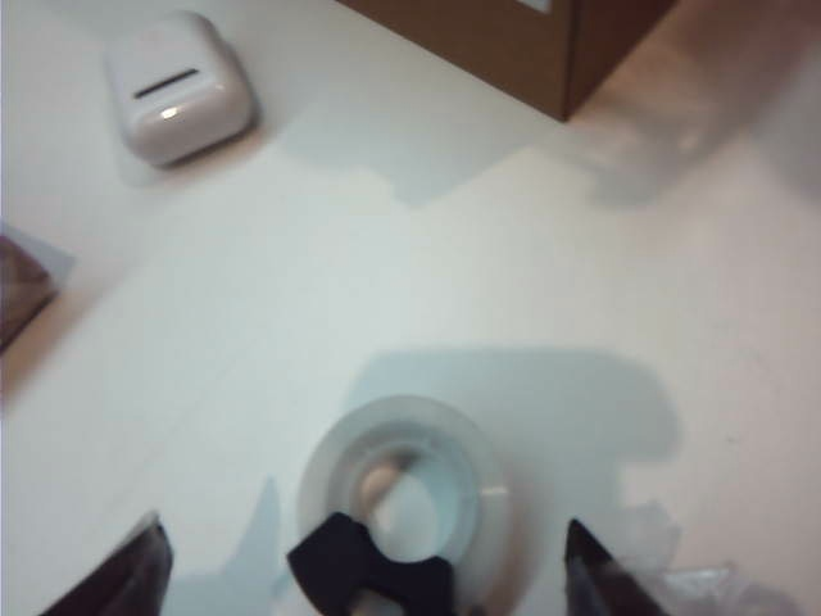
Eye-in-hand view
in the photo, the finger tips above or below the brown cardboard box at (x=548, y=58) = below
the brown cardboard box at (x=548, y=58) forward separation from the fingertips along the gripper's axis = 12.6 centimetres
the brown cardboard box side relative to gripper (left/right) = right
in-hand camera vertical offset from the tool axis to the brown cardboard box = up 6.0 centimetres
